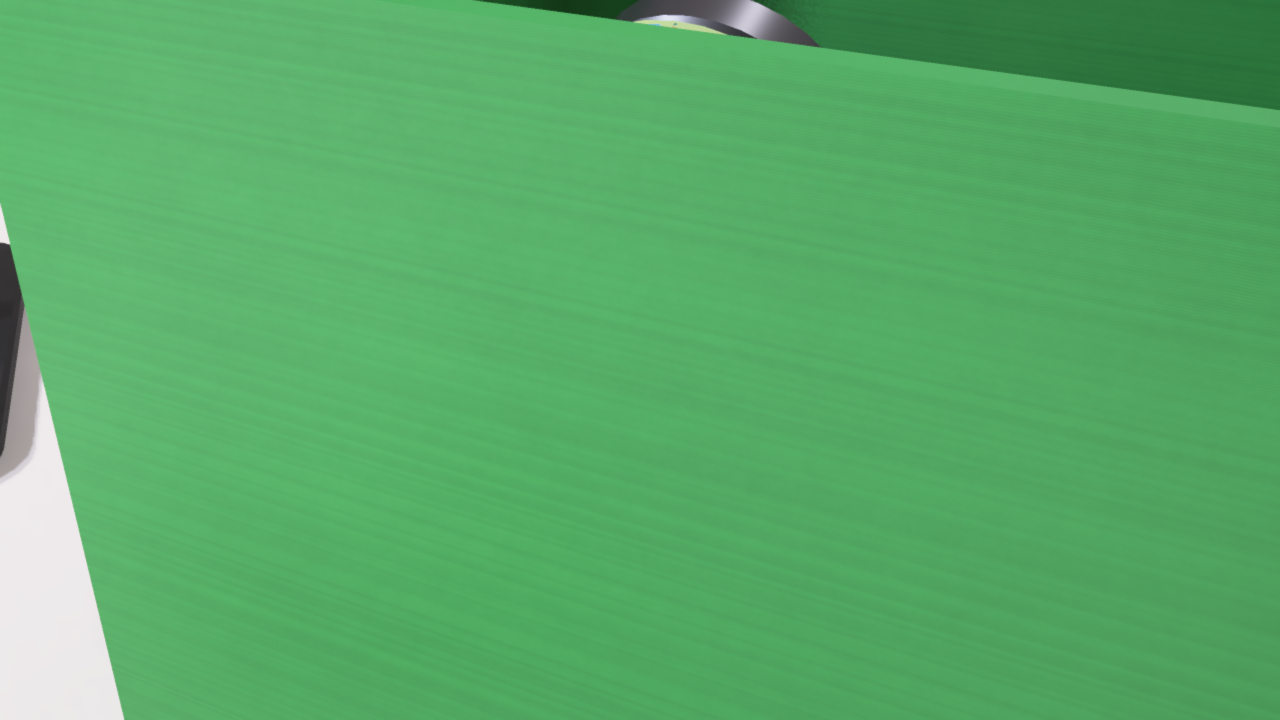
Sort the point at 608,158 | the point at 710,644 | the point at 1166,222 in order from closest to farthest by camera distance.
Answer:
1. the point at 1166,222
2. the point at 608,158
3. the point at 710,644

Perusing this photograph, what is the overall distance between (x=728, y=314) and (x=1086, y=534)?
0.05 meters

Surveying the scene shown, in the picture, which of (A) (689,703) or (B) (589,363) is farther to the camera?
(A) (689,703)

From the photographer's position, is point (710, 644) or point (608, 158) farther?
point (710, 644)

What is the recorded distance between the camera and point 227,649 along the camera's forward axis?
23.5 cm

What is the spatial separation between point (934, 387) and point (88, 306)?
0.473 feet

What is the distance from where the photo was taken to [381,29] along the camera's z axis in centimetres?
15.8

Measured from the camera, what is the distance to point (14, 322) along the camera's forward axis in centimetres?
52.6

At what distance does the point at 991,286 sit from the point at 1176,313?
0.02 meters

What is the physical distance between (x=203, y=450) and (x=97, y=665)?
0.18 m

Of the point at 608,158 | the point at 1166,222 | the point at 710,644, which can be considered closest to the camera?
the point at 1166,222

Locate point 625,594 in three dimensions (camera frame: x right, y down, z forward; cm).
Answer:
(-0.2, 3.6, 18.4)

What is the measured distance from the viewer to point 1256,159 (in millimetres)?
122

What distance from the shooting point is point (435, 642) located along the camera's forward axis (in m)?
0.21

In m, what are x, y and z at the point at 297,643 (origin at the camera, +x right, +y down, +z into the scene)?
(-0.064, 0.053, 0.224)

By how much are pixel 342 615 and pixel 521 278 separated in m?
0.08

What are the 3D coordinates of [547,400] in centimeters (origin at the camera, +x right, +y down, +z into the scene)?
(-1.3, 0.6, 17.4)

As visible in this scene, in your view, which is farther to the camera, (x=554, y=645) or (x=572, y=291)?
(x=554, y=645)

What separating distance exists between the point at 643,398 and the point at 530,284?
22 mm

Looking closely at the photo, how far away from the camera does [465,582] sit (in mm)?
198

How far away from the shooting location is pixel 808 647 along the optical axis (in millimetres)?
174

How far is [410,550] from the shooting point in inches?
7.88

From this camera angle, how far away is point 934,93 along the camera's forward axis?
0.433ft
